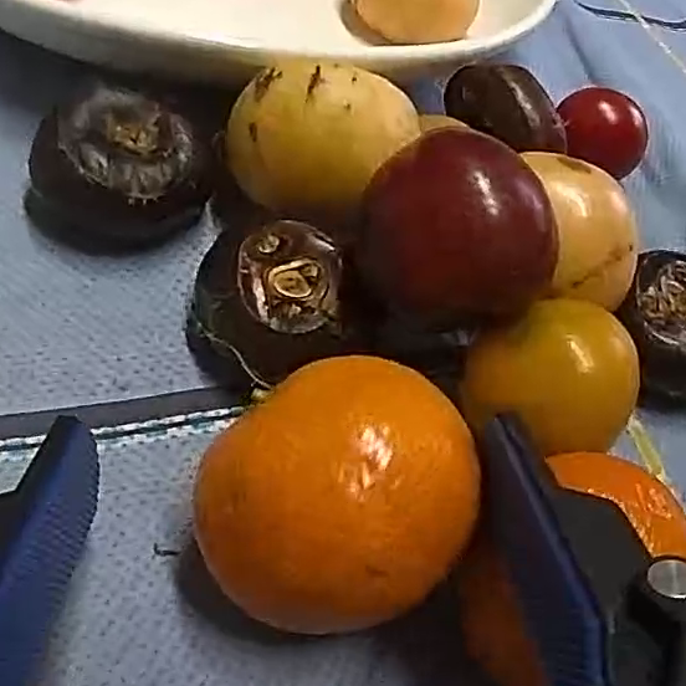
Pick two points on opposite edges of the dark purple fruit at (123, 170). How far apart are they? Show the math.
True size ~ 4.3 cm
Edges: (31, 147), (210, 192)
Size in pixels = sqrt((210 - 31)**2 + (192 - 147)**2) = 185 px
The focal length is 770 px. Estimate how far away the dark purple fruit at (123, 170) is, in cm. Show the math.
Distance = focal length * true size / size in pixels = 770 * 4.3 / 185 = 17.9 cm
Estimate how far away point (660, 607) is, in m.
0.069
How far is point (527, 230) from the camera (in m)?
0.137
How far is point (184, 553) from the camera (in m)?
0.131
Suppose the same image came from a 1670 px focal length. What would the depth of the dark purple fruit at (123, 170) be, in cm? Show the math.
Distance = focal length * true size / size in pixels = 1670 * 4.3 / 185 = 38.8 cm
